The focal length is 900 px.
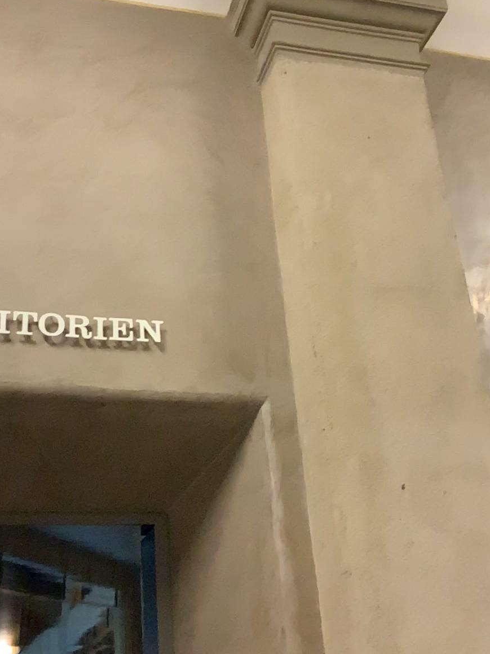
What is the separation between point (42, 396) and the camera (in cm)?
244

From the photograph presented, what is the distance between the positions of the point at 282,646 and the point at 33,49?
2006 millimetres

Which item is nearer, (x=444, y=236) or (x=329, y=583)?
(x=329, y=583)

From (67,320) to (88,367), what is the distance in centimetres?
15

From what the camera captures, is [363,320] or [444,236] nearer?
[363,320]

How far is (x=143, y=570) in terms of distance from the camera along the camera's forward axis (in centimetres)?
295

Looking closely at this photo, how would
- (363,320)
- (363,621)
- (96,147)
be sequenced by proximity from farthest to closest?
(96,147), (363,320), (363,621)

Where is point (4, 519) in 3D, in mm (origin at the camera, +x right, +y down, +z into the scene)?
(-777, 621, 2878)

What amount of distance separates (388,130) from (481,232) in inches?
19.8

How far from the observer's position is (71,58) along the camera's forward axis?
298 centimetres

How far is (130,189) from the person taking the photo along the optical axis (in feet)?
9.25

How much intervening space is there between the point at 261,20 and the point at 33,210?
3.49ft

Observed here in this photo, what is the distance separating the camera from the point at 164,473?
9.21 ft

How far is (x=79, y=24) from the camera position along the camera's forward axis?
121 inches

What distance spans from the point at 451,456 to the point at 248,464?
0.57 m

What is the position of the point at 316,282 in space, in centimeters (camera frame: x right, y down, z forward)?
(21, -13, 265)

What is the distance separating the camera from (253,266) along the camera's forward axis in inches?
111

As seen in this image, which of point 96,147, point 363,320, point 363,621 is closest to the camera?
point 363,621

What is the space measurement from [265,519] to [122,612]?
2.42 ft

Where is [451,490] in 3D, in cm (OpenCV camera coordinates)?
(56, 44, 246)

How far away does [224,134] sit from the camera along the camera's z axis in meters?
3.03

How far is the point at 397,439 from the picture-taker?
2.49 metres
